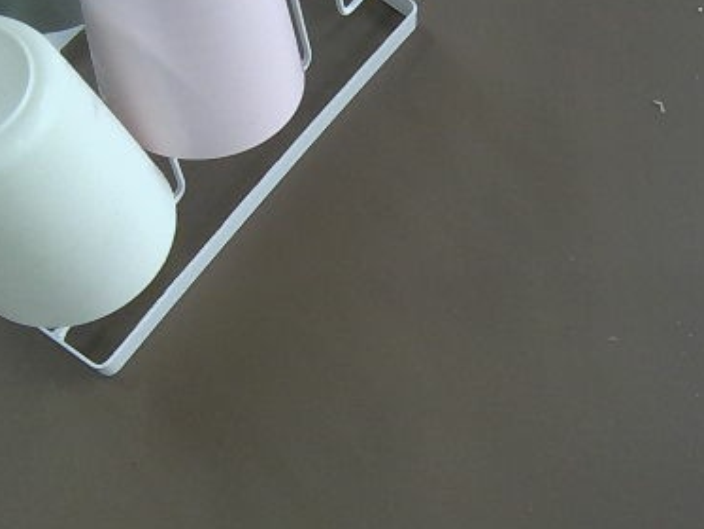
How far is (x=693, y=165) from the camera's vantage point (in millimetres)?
416

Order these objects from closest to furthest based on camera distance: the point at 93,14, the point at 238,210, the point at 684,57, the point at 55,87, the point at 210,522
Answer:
the point at 55,87, the point at 93,14, the point at 210,522, the point at 238,210, the point at 684,57

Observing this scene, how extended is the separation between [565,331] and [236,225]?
0.516 feet

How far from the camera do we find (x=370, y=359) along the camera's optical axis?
38.9 centimetres

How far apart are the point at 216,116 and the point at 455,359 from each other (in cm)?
15.2

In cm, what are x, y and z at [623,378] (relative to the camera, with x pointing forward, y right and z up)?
(38.1, 12.1, -5.1)

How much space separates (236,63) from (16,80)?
7.3 centimetres

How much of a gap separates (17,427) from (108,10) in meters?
0.190

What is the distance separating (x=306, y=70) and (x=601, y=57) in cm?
14.8

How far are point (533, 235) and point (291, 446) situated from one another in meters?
0.146

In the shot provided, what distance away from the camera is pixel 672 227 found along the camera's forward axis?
40.5cm

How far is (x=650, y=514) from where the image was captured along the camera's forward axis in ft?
1.185

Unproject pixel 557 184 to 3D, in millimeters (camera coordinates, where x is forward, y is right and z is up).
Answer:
(415, 99, 39)

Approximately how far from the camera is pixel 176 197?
409 millimetres

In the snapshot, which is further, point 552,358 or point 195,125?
point 552,358

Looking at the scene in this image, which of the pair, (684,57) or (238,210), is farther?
(684,57)

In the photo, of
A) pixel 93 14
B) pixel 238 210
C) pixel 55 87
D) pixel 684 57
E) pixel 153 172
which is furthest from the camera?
pixel 684 57

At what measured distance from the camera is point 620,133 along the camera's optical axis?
423 millimetres

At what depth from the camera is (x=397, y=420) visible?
37.9cm

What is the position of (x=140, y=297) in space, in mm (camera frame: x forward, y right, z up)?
(399, -93, -15)

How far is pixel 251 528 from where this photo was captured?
366mm

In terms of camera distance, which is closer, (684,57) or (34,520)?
(34,520)

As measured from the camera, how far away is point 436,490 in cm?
36.8
